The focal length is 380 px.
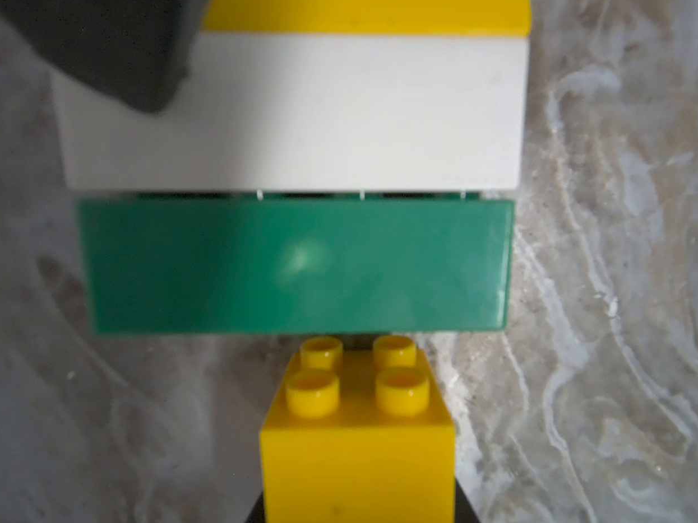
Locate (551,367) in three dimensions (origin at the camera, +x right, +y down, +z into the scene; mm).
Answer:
(51, 25, 93)

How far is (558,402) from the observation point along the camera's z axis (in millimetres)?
95

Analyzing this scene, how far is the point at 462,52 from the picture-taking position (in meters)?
0.055

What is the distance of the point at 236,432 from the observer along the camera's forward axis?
9.5 cm

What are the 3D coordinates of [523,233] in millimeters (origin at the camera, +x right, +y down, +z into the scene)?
(41, -6, 87)

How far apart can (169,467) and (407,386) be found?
0.235 ft

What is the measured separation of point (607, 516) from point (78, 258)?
0.150 meters

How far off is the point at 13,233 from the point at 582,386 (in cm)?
13.9

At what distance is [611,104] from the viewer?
3.26 inches

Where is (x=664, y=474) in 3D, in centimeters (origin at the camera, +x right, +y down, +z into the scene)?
(8.7, 5.5, 9.9)

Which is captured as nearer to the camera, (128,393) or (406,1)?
(406,1)

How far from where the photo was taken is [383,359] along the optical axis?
72mm

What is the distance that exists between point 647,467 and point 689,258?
0.179 ft

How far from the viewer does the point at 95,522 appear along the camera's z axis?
0.099 meters

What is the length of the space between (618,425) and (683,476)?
2.6cm

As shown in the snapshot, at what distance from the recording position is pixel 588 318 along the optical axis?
0.091 metres

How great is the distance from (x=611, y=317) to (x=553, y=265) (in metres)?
0.020

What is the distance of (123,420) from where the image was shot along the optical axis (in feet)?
0.308

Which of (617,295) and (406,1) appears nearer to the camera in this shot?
(406,1)

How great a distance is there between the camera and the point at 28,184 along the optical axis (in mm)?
84

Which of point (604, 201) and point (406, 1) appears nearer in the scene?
point (406, 1)
